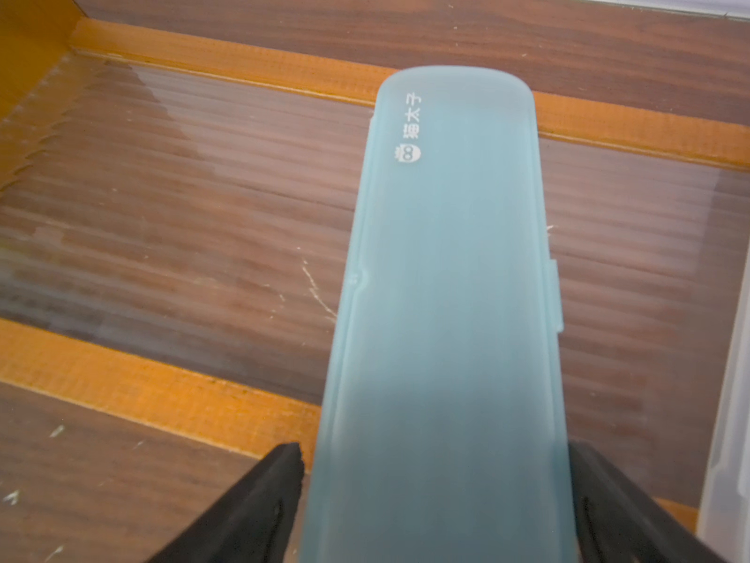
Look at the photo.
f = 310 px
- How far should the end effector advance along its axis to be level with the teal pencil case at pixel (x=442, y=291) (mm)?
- approx. 40 mm
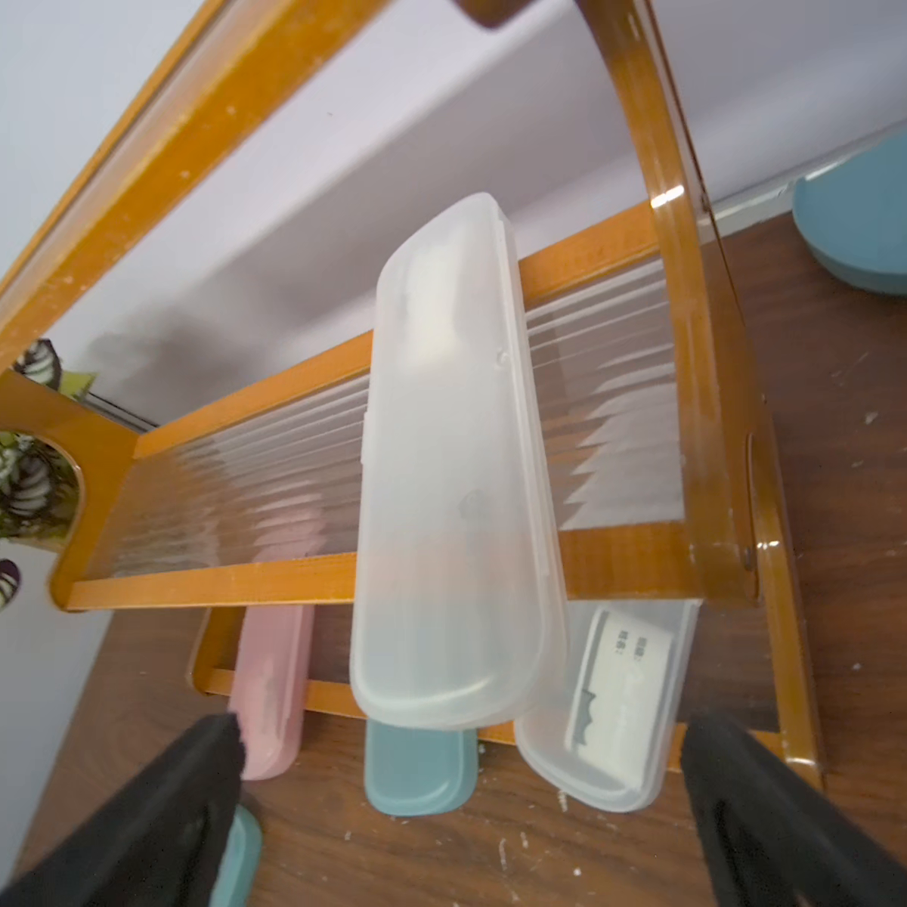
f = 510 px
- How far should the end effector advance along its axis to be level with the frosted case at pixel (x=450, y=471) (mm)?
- approx. 88 mm
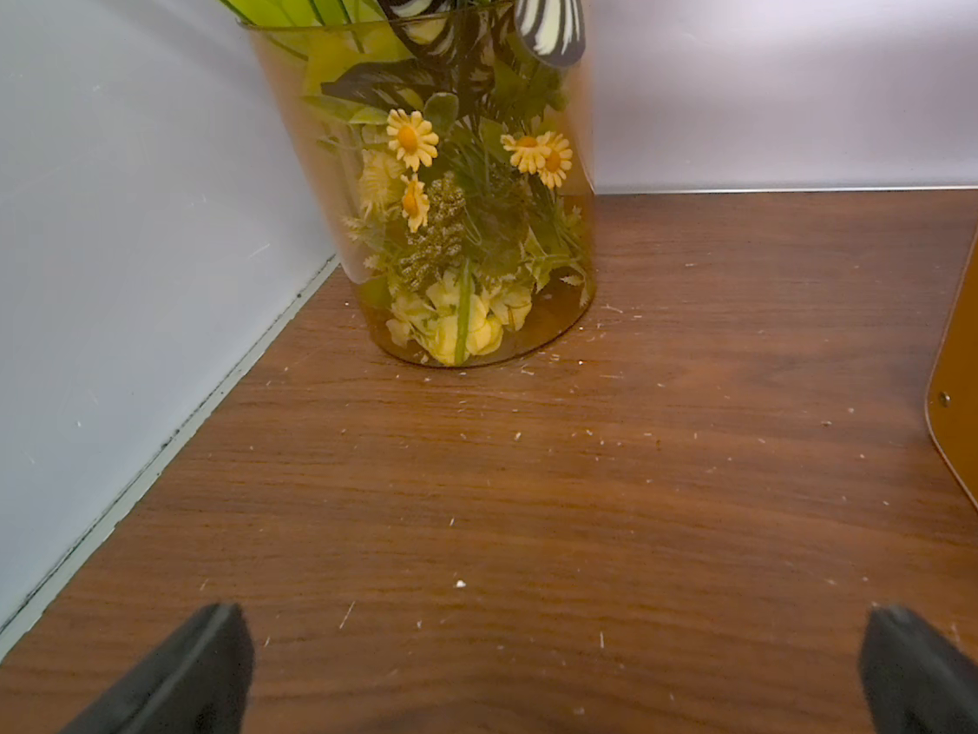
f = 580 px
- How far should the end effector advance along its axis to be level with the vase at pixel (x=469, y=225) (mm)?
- approx. 203 mm
